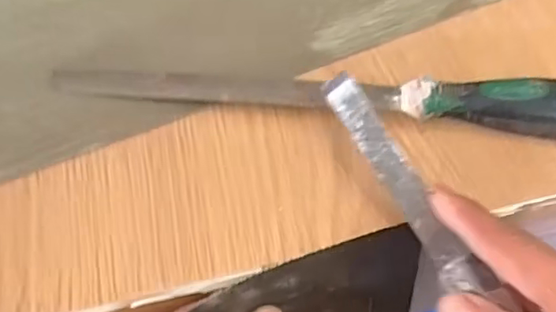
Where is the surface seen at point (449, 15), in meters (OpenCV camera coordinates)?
(0.117, -0.095, 0.397)

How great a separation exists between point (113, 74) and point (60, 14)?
0.216 feet

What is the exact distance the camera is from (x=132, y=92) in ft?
1.123

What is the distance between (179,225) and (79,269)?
0.154 feet

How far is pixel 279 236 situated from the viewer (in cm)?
28.8

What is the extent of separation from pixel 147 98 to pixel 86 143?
0.040m

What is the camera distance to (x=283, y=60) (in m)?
0.362

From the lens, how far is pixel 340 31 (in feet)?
1.258

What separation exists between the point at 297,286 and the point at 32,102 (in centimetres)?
17.3

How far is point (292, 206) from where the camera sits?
0.982ft

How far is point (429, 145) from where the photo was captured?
1.065 feet

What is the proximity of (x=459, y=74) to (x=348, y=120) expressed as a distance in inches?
4.02

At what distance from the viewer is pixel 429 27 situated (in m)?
0.390

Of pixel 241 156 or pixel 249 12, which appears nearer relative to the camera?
pixel 241 156

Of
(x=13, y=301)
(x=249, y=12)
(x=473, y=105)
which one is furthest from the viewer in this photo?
(x=249, y=12)

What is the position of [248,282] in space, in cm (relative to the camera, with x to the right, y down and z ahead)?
(-1.2, 5.8, 27.5)

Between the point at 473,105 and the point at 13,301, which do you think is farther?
the point at 473,105

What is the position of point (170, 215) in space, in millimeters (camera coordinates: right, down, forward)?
(-50, 29, 295)

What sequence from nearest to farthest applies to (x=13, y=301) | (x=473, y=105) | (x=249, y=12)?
(x=13, y=301), (x=473, y=105), (x=249, y=12)

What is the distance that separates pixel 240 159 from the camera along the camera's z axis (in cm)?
31.9

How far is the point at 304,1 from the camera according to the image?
0.397 m

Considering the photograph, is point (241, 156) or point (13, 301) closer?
point (13, 301)

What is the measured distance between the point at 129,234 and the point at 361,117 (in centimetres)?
12.4
